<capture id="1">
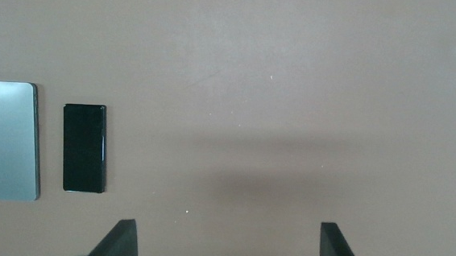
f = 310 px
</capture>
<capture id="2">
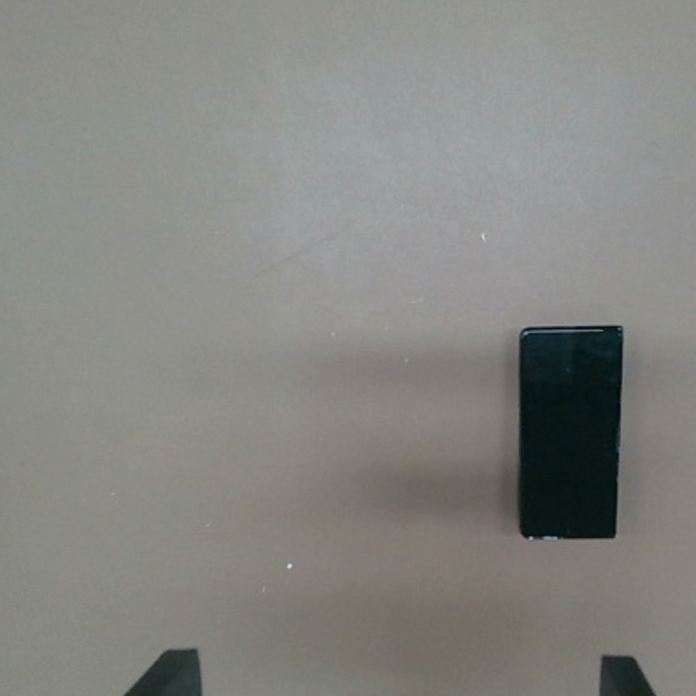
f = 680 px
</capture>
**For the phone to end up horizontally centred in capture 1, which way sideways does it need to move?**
Right

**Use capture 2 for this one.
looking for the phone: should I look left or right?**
Right

